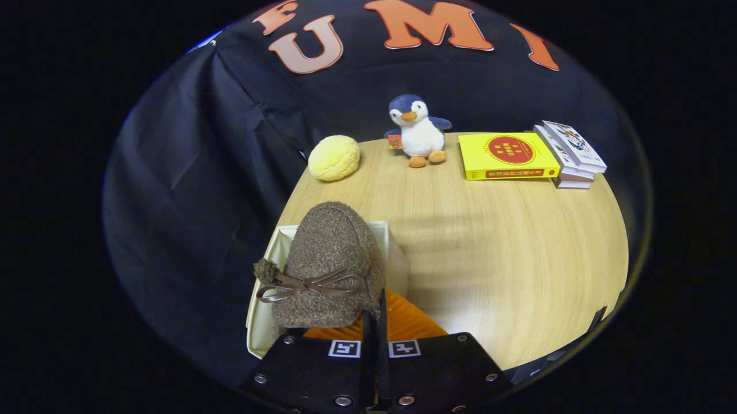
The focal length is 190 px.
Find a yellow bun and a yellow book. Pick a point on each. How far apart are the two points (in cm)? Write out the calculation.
Yellow bun: pixel (334, 157), depth ≈ 50.4 cm
Yellow book: pixel (508, 156), depth ≈ 36.8 cm
Gap in the image plane ≈ 45.2 cm
Depth gap = 50.4 − 36.8 = 13.6 cm
Distance = √(gap in the image plane² + depth gap²) = √(45.2² + 13.6²) = 47.2 cm
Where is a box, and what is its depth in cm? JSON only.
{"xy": [262, 322], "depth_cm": 21.2}
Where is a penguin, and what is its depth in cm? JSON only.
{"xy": [417, 131], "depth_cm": 44.1}
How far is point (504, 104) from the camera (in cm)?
42.1
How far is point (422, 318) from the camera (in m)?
0.09
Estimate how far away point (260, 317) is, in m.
0.21
